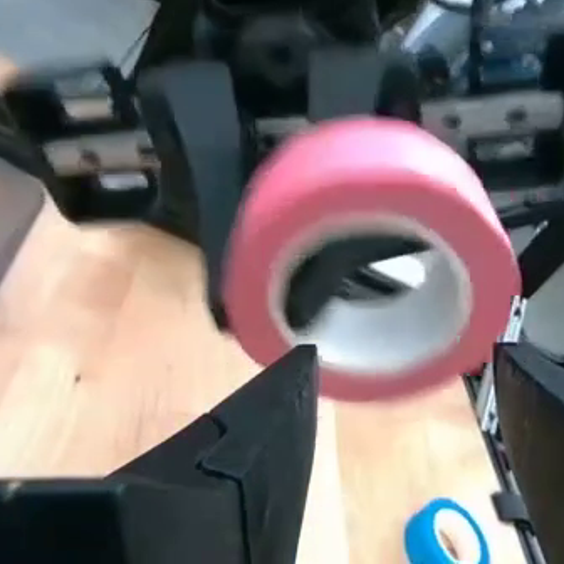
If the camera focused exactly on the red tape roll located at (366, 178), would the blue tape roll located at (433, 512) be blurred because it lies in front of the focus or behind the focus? behind the focus
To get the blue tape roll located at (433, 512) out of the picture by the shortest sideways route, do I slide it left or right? right
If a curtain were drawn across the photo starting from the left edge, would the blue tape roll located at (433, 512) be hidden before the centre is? no
